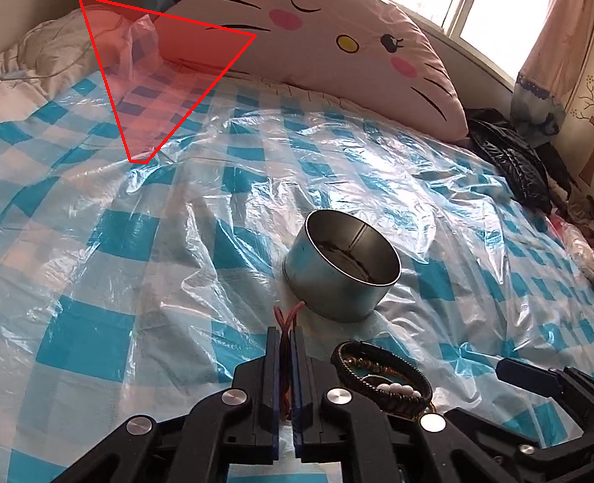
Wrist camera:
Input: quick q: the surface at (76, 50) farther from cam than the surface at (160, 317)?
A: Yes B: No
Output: A
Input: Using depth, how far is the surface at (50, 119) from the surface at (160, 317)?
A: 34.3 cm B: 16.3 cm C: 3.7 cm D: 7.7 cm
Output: A
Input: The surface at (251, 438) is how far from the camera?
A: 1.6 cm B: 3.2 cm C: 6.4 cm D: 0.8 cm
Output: C
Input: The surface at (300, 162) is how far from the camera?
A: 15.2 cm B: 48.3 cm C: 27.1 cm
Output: B
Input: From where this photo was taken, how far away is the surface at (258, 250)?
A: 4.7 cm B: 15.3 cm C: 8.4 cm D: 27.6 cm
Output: D
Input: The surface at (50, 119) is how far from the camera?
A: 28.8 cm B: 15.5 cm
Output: A
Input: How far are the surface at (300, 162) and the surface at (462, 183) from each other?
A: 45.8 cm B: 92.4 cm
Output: A
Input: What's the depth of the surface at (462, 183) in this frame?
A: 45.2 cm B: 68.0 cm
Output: B
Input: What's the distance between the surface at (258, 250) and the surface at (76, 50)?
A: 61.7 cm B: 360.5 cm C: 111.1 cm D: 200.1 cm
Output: A
